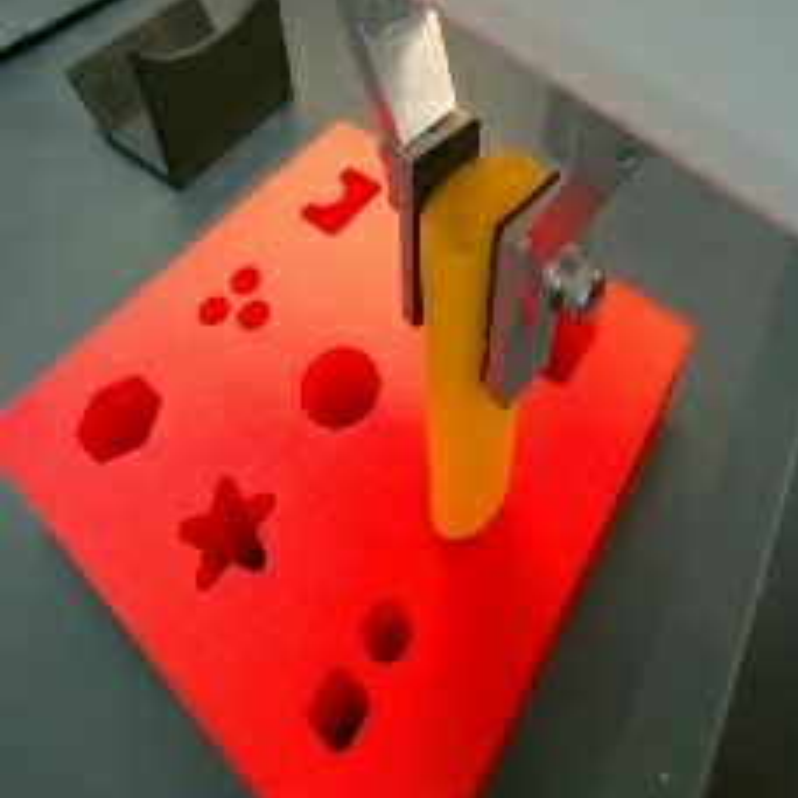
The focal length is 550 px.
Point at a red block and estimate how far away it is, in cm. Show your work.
Position in the image: (260, 530)
Opposite edges: (78, 351), (556, 630)
Size in pixels = √((556 - 78)² + (630 - 351)²) = 553 px
Actual size ≈ 23.2 cm
Distance from the camera = focal length × actual size / size in pixels = 550 × 23.2 / 553 = 23.1 cm
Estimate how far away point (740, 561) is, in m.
0.26
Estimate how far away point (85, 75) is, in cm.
39.9
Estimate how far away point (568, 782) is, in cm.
21.7
